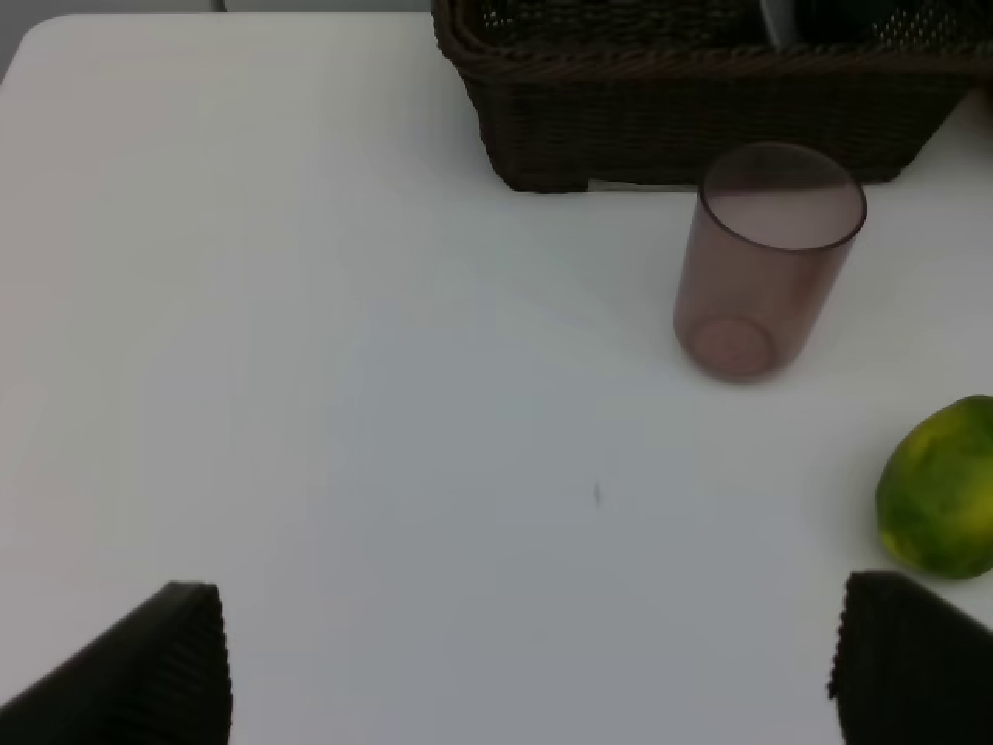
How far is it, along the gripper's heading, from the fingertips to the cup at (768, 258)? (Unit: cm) 26cm
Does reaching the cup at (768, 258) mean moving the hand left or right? right
